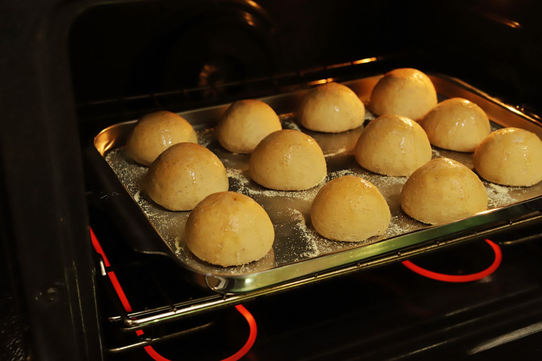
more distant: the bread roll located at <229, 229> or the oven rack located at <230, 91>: The oven rack
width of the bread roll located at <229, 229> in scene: 0.074 meters
